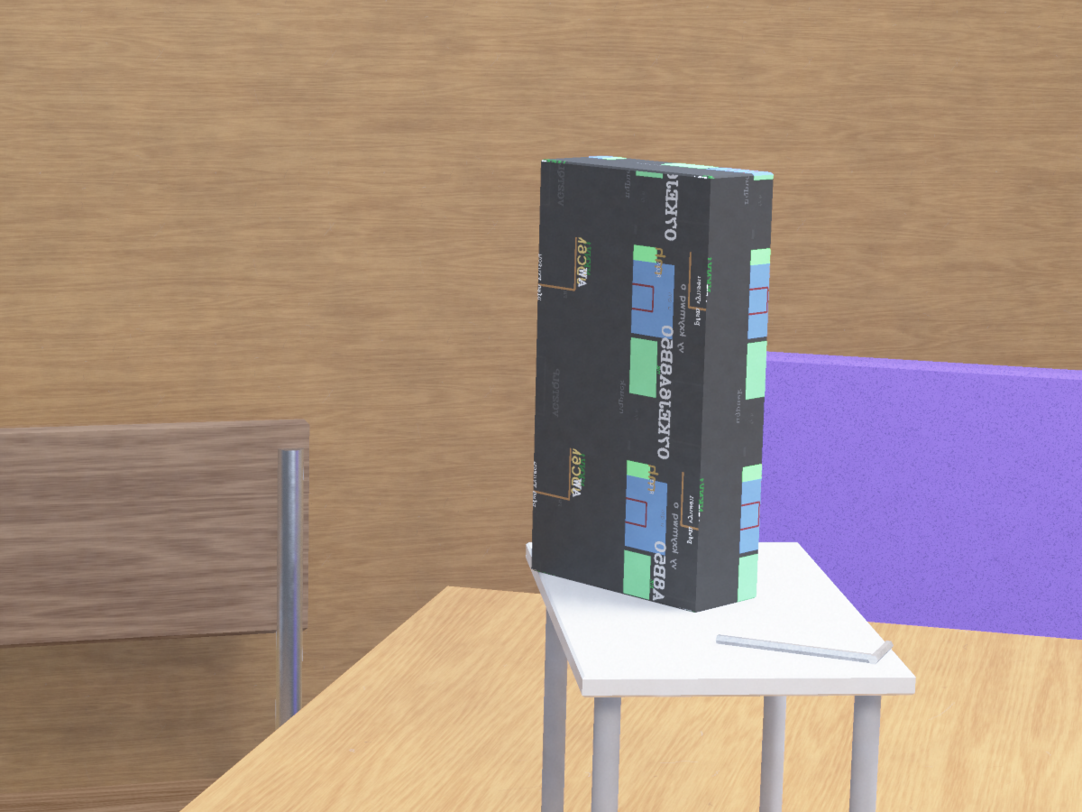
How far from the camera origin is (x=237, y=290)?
2.859 meters

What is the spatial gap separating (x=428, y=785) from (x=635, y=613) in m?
0.275

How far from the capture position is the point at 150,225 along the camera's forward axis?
2817 millimetres

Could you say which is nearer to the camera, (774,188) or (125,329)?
(125,329)

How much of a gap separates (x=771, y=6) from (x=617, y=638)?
2125mm

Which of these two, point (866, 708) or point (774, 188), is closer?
point (866, 708)

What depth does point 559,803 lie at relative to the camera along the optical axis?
43.40 inches

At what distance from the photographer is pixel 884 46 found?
303.9 centimetres

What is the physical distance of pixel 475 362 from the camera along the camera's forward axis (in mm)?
2957

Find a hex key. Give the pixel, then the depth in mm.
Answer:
[806, 649], 935 mm

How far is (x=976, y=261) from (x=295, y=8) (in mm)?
909

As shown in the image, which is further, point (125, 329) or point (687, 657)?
point (125, 329)

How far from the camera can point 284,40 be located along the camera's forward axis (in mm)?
2825

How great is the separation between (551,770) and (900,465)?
1263mm

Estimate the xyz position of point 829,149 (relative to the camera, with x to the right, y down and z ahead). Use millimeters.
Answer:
(348, -309, 3041)

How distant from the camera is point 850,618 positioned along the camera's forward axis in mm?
990

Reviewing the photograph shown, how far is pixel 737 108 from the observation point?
2998 mm

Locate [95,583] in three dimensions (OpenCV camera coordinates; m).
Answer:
(-0.462, 0.183, 2.611)
